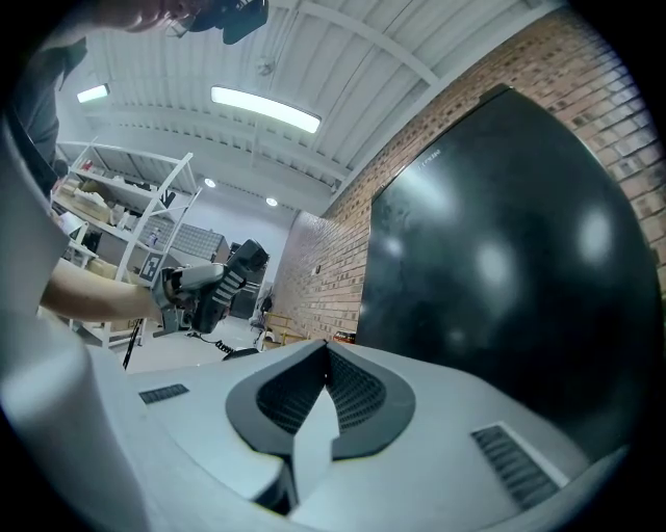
[request] If I drew a straight line from the point at <375, 291> to the lifted handset at <236, 271>, how long would it be? Tell me briefly.
[reply] The distance is about 0.25 m.
[request] Camera-to-lifted handset at <236, 271> range? Tell me briefly.
[reply] Looks like 0.24 m.
[request] What depth does the camera see the point at <342, 174> at? Tell me briefly.
[reply] 2.00 m or so.
[request] Camera-wise, the point at <261, 165> or the point at <260, 229>, which is closer? Tell me briefly.
[reply] Closer: the point at <261, 165>
[request] Quick one: depth of the point at <378, 215>? Tell me briefly.
[reply] Looks like 0.36 m.
[request] How far is the point at <260, 229> away from the point at <218, 147>? Tell me briefly.
[reply] Roughly 3.66 m in a straight line.
